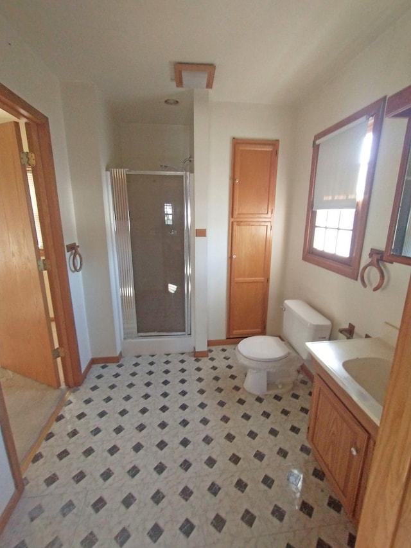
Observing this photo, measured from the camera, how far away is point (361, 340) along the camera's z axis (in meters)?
1.47

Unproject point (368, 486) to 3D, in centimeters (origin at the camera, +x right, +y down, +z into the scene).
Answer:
(42, 55, 63)

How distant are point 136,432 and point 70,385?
0.84 m

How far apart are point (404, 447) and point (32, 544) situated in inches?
63.5

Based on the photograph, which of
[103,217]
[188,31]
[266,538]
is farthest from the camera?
[103,217]

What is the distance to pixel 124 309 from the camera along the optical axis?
258 cm

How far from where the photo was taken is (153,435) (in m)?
1.67

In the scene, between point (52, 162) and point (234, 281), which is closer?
point (52, 162)

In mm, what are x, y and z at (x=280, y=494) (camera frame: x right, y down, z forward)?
(408, 1191, 1318)

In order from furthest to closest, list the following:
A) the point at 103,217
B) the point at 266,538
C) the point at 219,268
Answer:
the point at 219,268 → the point at 103,217 → the point at 266,538

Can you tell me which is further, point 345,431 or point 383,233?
point 383,233

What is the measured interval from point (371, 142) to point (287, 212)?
3.61 ft

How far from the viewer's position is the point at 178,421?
1.79 m

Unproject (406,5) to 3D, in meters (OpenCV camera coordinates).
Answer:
(1.00, -1.34, 1.22)

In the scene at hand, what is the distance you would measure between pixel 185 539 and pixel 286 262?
230 centimetres

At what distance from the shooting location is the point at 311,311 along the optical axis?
6.81ft

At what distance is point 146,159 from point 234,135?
45.4 inches

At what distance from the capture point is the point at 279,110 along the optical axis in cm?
236

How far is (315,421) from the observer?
4.62 ft

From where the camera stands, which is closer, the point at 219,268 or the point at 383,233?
the point at 383,233

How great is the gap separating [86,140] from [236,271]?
1.81 meters

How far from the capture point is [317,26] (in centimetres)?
136

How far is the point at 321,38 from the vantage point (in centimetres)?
146
